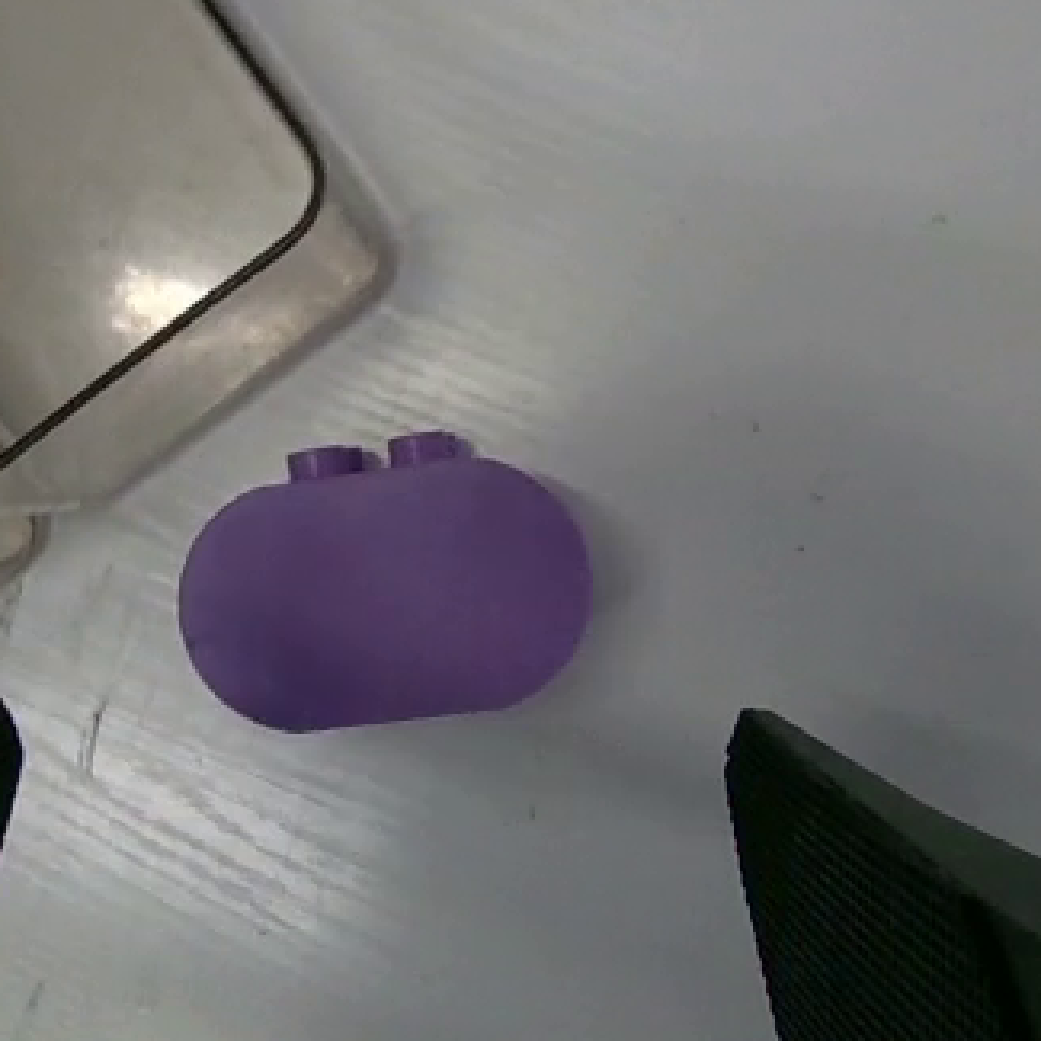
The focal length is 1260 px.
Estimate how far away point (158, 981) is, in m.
0.23
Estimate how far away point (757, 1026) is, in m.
0.22
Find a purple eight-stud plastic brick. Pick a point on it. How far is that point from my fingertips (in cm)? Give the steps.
Where the fingertips would meet: pixel (364, 727), depth ≈ 14.9 cm
Purple eight-stud plastic brick: pixel (350, 594), depth ≈ 18.9 cm
Forward = object depth − fingertip depth = 18.9 − 14.9 = 4.0 cm
Right of the fingertips ≈ -0.4 cm
Down from the fingertips ≈ -1.5 cm
Total distance = √(forward² + right² + down²) = √(4.0² + (-0.4)² + (-1.5)²) = 4.3 cm
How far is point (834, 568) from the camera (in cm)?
20.7
